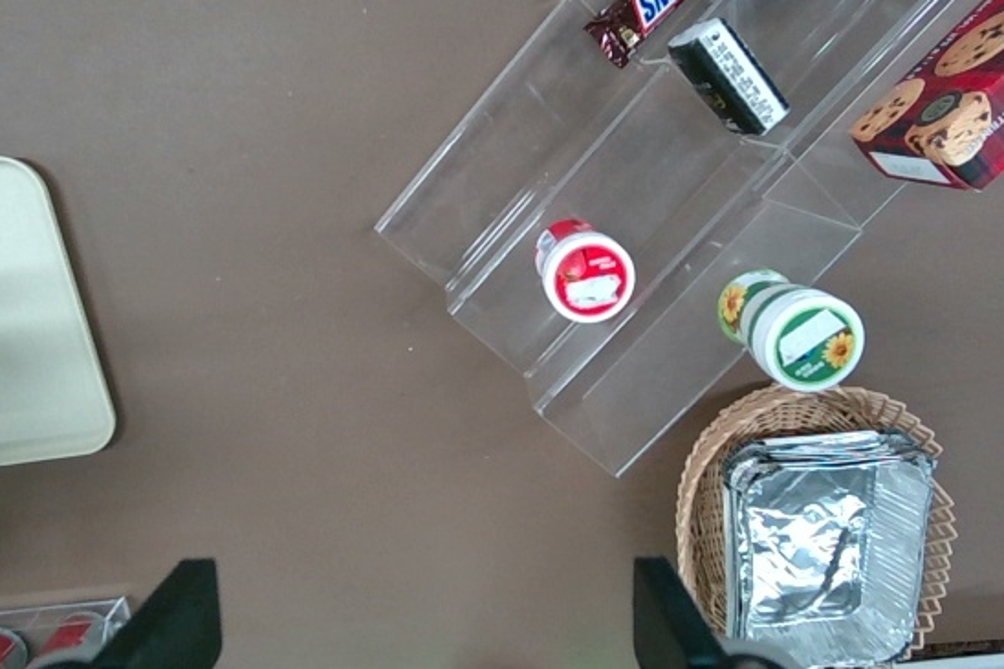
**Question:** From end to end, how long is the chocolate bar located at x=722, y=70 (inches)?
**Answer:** 2.9 inches

